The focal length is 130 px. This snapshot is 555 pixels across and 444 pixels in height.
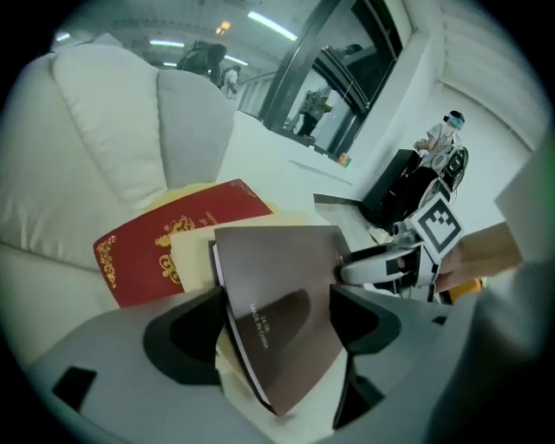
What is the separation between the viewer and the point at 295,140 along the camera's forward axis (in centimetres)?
88.3

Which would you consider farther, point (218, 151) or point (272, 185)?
point (272, 185)

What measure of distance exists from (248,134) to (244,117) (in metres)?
0.07

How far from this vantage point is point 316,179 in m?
0.91

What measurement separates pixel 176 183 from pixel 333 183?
43.84 inches

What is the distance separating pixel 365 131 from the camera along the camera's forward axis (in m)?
0.97

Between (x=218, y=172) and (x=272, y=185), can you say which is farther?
(x=272, y=185)

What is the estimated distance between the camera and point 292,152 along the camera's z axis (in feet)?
2.27

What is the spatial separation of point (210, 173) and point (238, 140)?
0.419 ft

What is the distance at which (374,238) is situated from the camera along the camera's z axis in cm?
117.8

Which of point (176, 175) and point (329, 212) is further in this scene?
point (329, 212)

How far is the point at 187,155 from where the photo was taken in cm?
24.8

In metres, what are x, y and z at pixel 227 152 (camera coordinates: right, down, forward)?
(-0.136, -0.202, 0.325)

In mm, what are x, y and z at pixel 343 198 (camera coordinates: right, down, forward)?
(769, -297, 1368)

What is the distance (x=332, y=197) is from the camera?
121.5 cm

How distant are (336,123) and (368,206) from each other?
45.66 inches

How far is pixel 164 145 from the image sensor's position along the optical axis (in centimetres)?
19.8

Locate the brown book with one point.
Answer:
[278,259]
